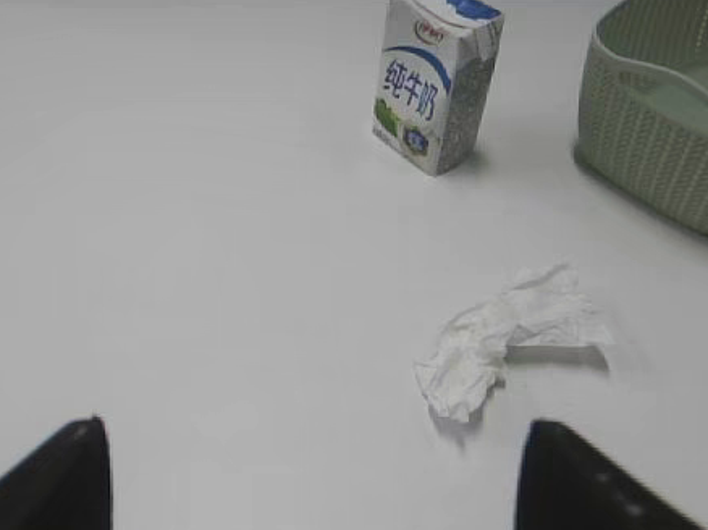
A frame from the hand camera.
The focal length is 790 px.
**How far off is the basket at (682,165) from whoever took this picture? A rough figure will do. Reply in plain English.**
From the viewpoint of this photo, the basket at (682,165) is 480 mm away.

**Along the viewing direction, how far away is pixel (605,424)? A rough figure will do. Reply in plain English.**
From the viewpoint of this photo, pixel (605,424) is 416 mm away.

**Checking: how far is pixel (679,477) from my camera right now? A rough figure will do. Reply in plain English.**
The distance between the camera and pixel (679,477) comes out to 398 mm.

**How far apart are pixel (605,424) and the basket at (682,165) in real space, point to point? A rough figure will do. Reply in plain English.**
Straight-line distance, pixel (605,424) to the basket at (682,165): 166 mm.

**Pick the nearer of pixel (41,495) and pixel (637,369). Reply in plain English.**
In the comparison between pixel (41,495) and pixel (637,369), the closer to the camera is pixel (41,495).

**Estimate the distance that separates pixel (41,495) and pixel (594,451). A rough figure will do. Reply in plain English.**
The vector from pixel (41,495) to pixel (594,451) has a length of 71 mm.

